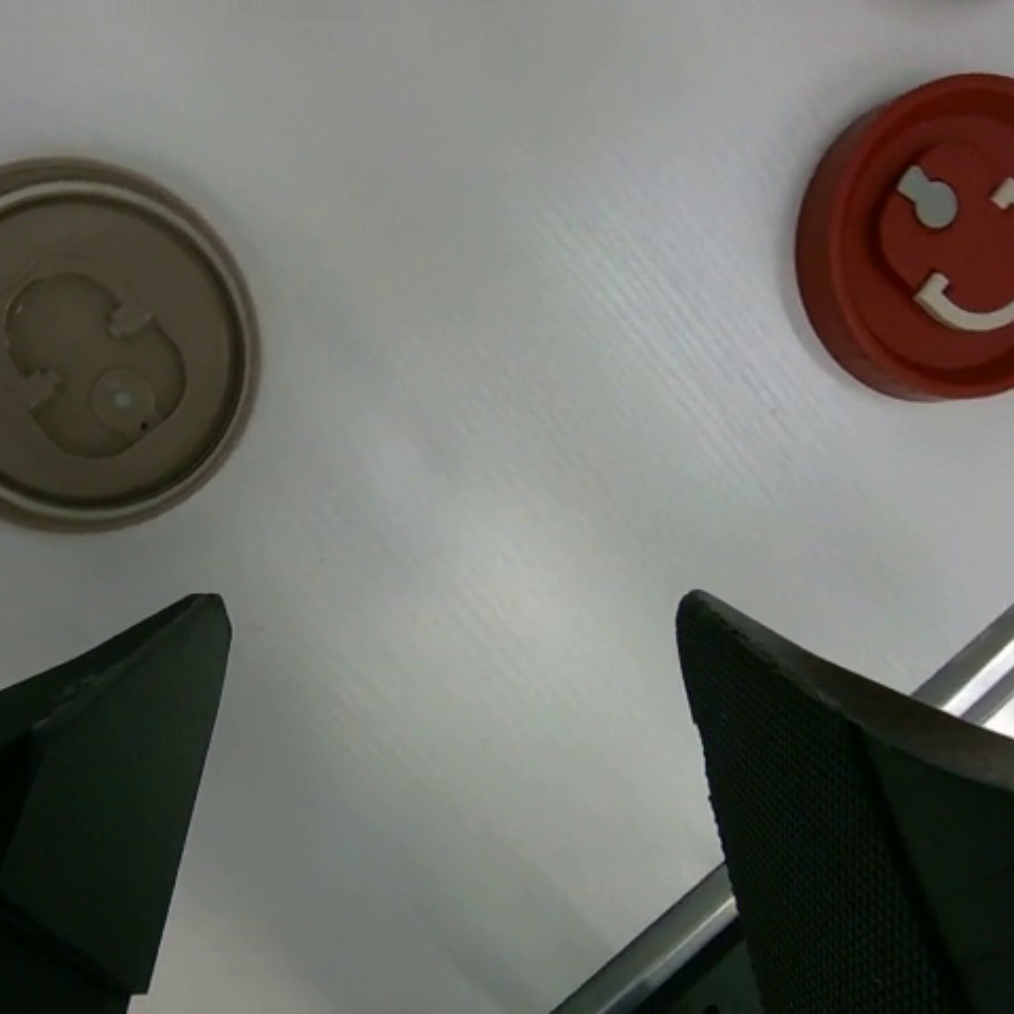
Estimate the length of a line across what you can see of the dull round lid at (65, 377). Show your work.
True size: about 11.7 cm
Opposite edges: (65, 159), (65, 529)
Apparent size = 529 - 159 = 370 px
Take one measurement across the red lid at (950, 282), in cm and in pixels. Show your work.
True size: about 11.2 cm
Opposite edges: (950, 79), (950, 398)
Apparent size = 398 - 79 = 319 px
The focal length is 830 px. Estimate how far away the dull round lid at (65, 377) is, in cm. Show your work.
Distance = focal length * true size / apparent size = 830 * 11.7 / 370 = 26.2 cm
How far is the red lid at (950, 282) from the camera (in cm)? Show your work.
Distance = focal length * true size / apparent size = 830 * 11.2 / 319 = 29.1 cm
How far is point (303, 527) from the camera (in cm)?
28.8
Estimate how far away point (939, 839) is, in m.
0.07
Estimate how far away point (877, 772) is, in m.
0.08
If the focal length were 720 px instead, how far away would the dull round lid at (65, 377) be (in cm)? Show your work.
Distance = focal length * true size / apparent size = 720 * 11.7 / 370 = 22.8 cm
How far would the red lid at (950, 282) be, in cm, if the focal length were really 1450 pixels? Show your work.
Distance = focal length * true size / apparent size = 1450 * 11.2 / 319 = 50.9 cm
